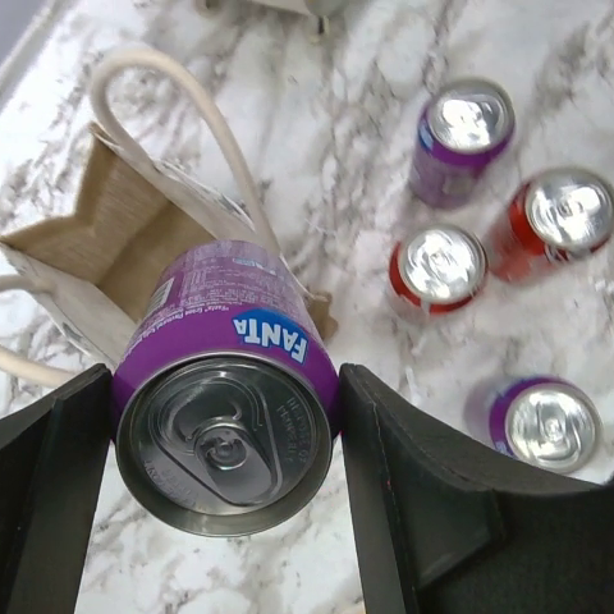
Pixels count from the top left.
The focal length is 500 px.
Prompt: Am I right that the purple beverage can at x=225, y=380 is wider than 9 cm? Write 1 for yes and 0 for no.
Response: 0

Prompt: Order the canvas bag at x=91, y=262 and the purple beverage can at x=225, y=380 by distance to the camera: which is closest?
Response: the purple beverage can

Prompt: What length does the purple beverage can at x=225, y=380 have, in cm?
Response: about 9.6 cm

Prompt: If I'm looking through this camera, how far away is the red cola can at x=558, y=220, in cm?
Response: about 31.8 cm

